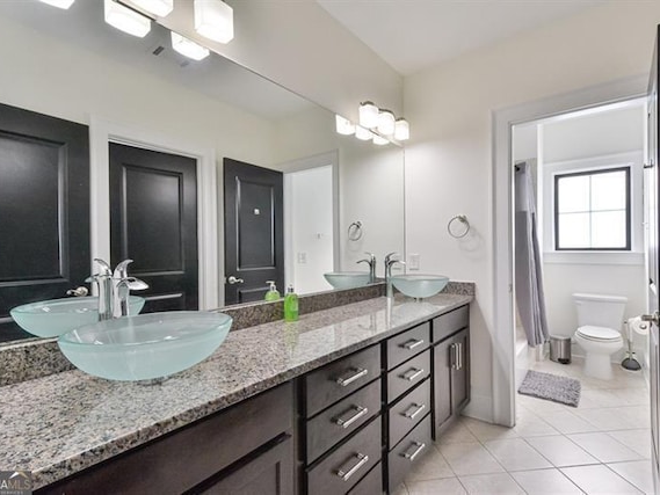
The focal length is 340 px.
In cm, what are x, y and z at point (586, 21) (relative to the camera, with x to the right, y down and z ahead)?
(148, -131, 198)

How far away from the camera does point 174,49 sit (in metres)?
1.36

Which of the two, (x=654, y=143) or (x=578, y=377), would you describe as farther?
(x=578, y=377)

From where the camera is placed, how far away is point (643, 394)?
2658mm

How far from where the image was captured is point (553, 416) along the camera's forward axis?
7.75ft

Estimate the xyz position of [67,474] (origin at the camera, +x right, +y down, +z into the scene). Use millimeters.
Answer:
(-442, 384, 580)

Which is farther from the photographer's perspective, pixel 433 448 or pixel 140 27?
pixel 433 448

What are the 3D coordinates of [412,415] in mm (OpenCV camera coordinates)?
(397, 812, 1658)

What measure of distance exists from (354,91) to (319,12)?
1.61 feet

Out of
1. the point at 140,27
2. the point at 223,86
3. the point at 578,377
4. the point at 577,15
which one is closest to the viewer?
the point at 140,27

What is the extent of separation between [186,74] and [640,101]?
2364 mm

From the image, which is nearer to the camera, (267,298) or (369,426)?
(369,426)

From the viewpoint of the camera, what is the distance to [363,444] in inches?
52.7

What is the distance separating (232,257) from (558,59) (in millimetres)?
2240

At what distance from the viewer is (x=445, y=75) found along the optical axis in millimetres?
2506

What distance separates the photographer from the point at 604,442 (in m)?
2.04

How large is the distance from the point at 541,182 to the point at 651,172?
222 centimetres

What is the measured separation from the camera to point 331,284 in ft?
7.04

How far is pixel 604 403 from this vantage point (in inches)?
99.4

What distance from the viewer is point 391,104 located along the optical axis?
2599 millimetres

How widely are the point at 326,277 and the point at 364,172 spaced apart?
2.77ft

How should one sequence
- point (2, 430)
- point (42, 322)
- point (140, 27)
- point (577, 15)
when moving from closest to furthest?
1. point (2, 430)
2. point (42, 322)
3. point (140, 27)
4. point (577, 15)

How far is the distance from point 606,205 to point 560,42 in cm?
227
